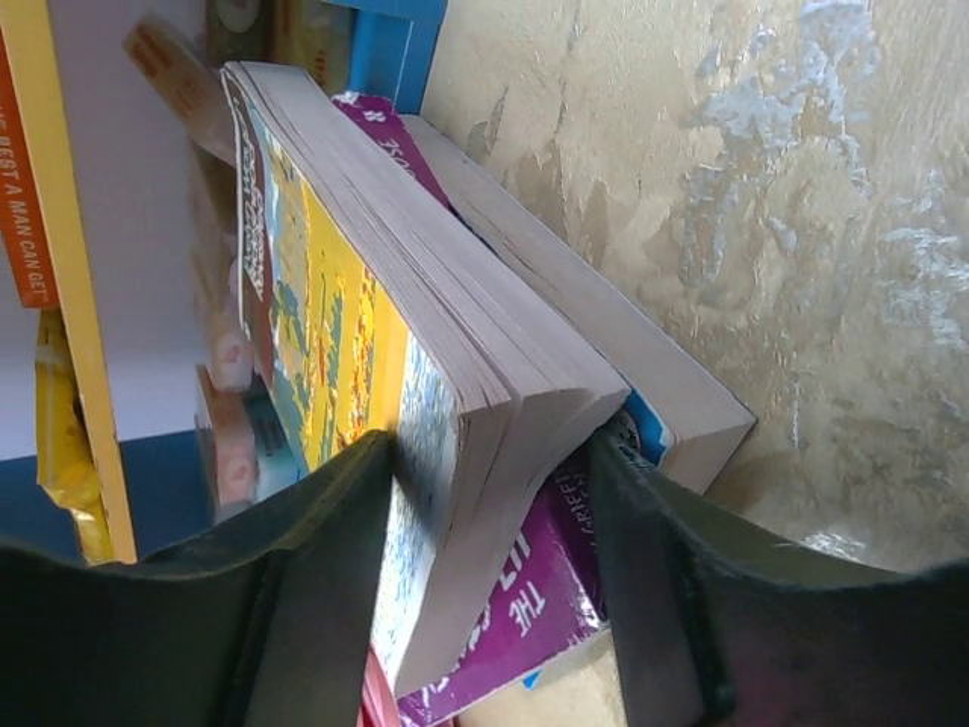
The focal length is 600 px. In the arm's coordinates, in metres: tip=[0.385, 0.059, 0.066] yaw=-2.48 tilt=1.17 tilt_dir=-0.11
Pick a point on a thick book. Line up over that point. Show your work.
Thick book: at (606, 333)
Going straight down, the gripper lands at: (642, 418)
Offset right in the image ~ 0.005 m (as if seen from straight overhead; perspective puts the point's pixel left of the landing spot)
Offset up in the image ~ 0.026 m
Image right, in the arm's axes = (cos(yaw), sin(yaw)) = (cos(-2.48), sin(-2.48)) = (-0.789, -0.614)
Image up, in the arm's axes = (-sin(yaw), cos(yaw)) = (0.614, -0.789)
Move = offset right * image right + offset up * image up = 0.005 * (-0.789, -0.614) + 0.026 * (0.614, -0.789) = (0.012, -0.024) m
Target = tip + move = (0.385, 0.059) + (0.012, -0.024) = (0.397, 0.035) m
Length of the move = sqrt(0.012**2 + (-0.024)**2) = 0.027 m
Lined up already (within 0.02 m)? 0.027 >= 0.02, so no
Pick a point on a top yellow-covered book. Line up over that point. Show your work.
Top yellow-covered book: at (333, 303)
Going straight down, the gripper lands at: (642, 418)
Offset right in the image ~ -0.041 m
Offset up in the image ~ 0.033 m
Image right, in the arm's axes = (cos(yaw), sin(yaw)) = (cos(-2.48), sin(-2.48)) = (-0.789, -0.614)
Image up, in the arm's axes = (-sin(yaw), cos(yaw)) = (0.614, -0.789)
Move = offset right * image right + offset up * image up = -0.041 * (-0.789, -0.614) + 0.033 * (0.614, -0.789) = (0.053, -0.001) m
Target = tip + move = (0.385, 0.059) + (0.053, -0.001) = (0.438, 0.058) m
Length of the move = sqrt(0.053**2 + (-0.001)**2) = 0.053 m
Lined up already (within 0.02 m)? 0.053 >= 0.02, so no
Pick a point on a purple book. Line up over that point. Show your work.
Purple book: at (501, 606)
Going straight down, the gripper lands at: (642, 418)
Offset right in the image ~ 0.002 m
Offset up in the image ~ -0.045 m
Image right, in the arm's axes = (cos(yaw), sin(yaw)) = (cos(-2.48), sin(-2.48)) = (-0.789, -0.614)
Image up, in the arm's axes = (-sin(yaw), cos(yaw)) = (0.614, -0.789)
Move = offset right * image right + offset up * image up = 0.002 * (-0.789, -0.614) + (-0.045) * (0.614, -0.789) = (-0.029, 0.034) m
Target = tip + move = (0.385, 0.059) + (-0.029, 0.034) = (0.356, 0.093) m
Length of the move = sqrt((-0.029)**2 + 0.034**2) = 0.045 m
Lined up already (within 0.02 m)? 0.045 >= 0.02, so no
